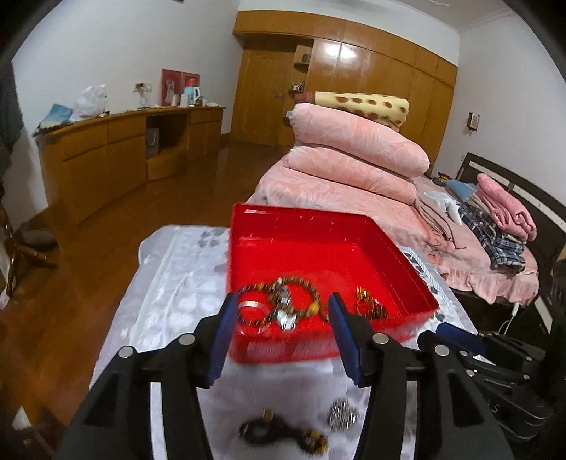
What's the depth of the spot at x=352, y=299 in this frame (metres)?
Somewhere near 0.297 m.

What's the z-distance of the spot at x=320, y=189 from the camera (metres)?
0.803 m.

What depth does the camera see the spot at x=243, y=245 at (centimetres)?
Close to 35.4 cm.

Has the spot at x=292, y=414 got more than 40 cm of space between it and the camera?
no

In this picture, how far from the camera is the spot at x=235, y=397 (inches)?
That's 6.3 in.

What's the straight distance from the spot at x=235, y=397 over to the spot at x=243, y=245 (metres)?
Looks like 0.239 m.

